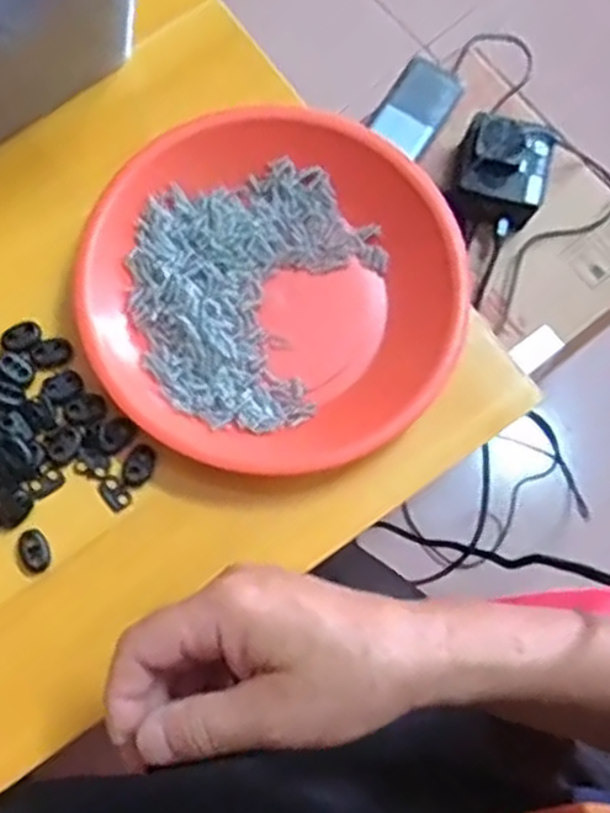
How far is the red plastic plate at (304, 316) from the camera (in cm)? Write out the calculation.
Endpoints: (72, 290), (470, 290)
Physical size ≈ 20.5 cm
Apparent size = 470 - 72 = 398 px
Focal length ≈ 840 px
Depth = focal length · physical size / apparent size = 840 · 20.5 / 398 = 43.3 cm
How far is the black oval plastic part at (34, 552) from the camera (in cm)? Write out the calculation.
Endpoints: (34, 528), (34, 575)
Physical size ≈ 2.4 cm
Apparent size = 575 - 528 = 47 px
Depth = focal length · physical size / apparent size = 840 · 2.4 / 47 = 42.9 cm
